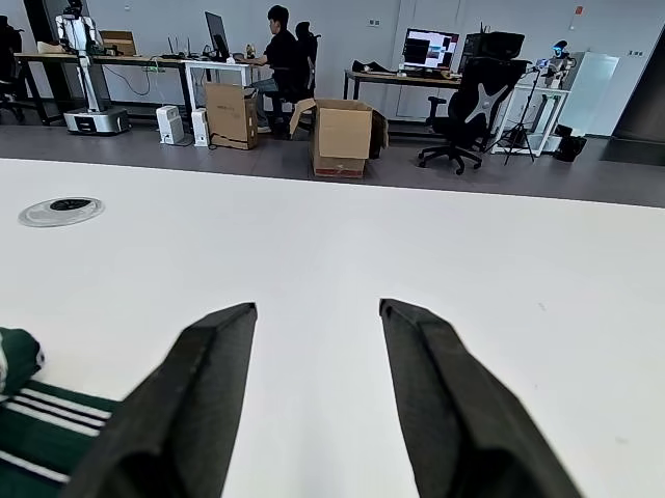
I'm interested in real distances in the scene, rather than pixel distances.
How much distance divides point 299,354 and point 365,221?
22.5cm

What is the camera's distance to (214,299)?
0.258 metres

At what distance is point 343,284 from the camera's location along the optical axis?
0.935 ft

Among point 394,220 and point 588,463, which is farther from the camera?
point 394,220

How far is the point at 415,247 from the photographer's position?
360 millimetres

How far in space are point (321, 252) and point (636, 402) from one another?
267mm

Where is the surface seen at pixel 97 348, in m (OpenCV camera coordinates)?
(-0.153, 0.051, 0.208)

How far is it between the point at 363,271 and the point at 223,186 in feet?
0.861

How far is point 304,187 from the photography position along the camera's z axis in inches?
18.39

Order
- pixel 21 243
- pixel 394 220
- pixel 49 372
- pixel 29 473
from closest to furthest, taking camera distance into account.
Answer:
pixel 29 473 → pixel 49 372 → pixel 21 243 → pixel 394 220

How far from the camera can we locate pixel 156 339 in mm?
218

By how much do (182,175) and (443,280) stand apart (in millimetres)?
397

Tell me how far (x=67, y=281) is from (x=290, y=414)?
22.5 centimetres

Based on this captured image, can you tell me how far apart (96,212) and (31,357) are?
0.787 feet

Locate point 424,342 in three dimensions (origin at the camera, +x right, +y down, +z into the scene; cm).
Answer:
(2.1, 1.6, 6.9)

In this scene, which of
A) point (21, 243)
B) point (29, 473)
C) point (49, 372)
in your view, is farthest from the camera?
point (21, 243)

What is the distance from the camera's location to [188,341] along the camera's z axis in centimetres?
7.0

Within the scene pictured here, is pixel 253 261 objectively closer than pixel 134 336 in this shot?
No

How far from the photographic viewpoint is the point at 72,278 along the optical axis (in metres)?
0.265

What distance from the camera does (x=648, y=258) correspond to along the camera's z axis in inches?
14.75

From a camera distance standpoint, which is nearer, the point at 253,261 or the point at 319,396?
the point at 319,396

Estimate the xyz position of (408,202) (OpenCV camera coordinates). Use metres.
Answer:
(0.114, -0.100, 0.461)

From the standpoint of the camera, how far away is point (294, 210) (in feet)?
1.303
